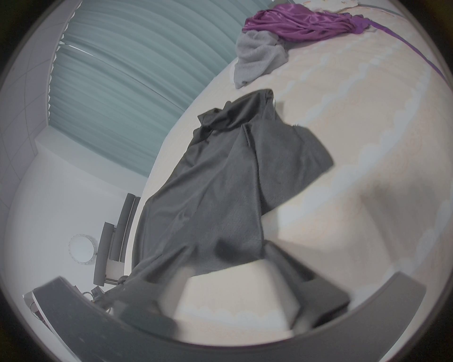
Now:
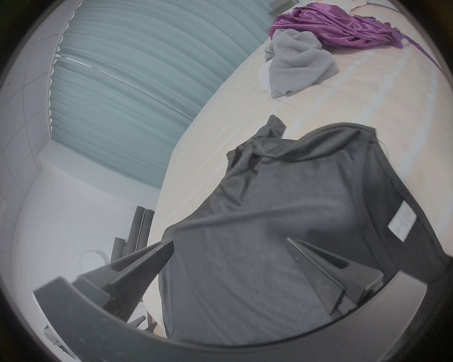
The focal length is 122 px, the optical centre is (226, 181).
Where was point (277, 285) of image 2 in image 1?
[200, 217]
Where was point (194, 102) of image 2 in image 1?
[187, 94]
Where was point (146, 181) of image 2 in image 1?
[138, 169]
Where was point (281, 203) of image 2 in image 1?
[213, 157]
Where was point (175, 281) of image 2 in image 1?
[146, 242]
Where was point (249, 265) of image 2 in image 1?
[188, 207]
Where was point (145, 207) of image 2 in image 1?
[136, 194]
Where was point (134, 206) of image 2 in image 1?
[125, 193]
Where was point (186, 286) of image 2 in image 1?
[152, 242]
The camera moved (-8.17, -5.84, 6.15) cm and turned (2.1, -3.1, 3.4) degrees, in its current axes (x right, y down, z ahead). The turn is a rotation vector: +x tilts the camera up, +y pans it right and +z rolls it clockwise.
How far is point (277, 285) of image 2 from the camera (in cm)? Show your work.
Same point in image 1: (200, 217)
Lens distortion: too large to triangulate
Estimated depth ≈ 10.6 cm
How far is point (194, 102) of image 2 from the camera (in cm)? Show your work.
Same point in image 1: (187, 94)
Lens distortion: too large to triangulate
Estimated depth ≈ 123.9 cm
